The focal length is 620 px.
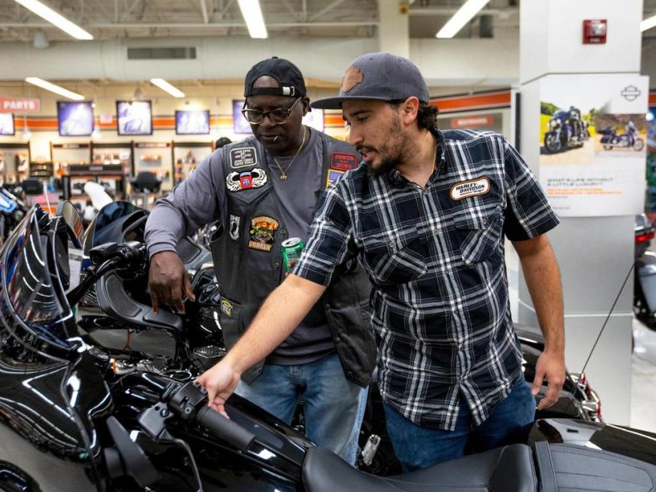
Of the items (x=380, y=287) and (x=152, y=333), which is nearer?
(x=380, y=287)

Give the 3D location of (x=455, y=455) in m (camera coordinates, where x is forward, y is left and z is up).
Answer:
(1.61, -0.33, -0.55)

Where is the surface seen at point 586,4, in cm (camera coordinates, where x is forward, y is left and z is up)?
(312, -132, 123)

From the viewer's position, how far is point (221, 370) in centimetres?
122

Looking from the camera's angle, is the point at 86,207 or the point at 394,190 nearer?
the point at 394,190

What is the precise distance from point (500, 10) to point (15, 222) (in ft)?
27.5

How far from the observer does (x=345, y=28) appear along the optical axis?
13.8m

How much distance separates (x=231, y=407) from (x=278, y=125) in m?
0.89

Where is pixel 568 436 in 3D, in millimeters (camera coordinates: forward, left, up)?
(1434, -564, -446)

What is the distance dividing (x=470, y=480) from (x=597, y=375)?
2.58 meters

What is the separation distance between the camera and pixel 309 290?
4.85 ft

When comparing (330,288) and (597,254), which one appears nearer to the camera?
(330,288)

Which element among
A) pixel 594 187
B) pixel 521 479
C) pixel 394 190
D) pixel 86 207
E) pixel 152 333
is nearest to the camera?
pixel 521 479

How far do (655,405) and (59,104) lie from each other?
47.7ft

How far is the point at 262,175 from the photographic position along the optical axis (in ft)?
6.12

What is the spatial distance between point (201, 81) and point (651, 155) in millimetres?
11909

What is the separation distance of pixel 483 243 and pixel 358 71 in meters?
0.51

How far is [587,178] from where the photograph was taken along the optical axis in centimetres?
324

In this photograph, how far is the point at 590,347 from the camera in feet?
11.1

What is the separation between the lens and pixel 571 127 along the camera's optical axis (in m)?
3.20

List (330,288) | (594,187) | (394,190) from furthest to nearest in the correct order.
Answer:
1. (594,187)
2. (330,288)
3. (394,190)

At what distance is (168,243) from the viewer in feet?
5.52

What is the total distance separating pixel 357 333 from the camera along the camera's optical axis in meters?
1.81
